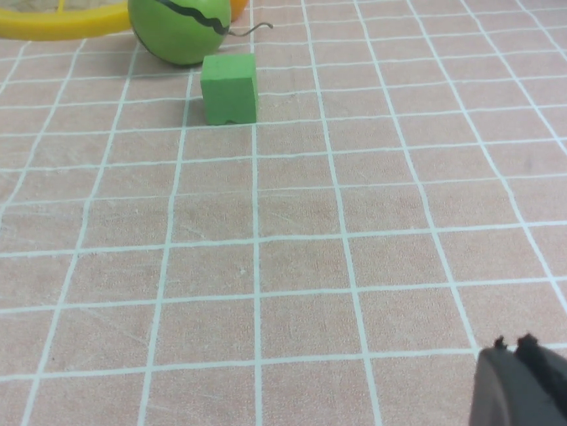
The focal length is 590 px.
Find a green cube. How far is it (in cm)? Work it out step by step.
Pixel: (228, 70)
Opposite edges: (227, 55), (230, 122)
Apparent size = √((230 - 227)² + (122 - 55)²) = 67 px
Real size ≈ 4.4 cm
Depth = focal length · real size / apparent size = 590 · 4.4 / 67 = 38.7 cm
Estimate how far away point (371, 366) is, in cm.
25.8
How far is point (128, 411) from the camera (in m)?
0.248
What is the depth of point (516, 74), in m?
0.433
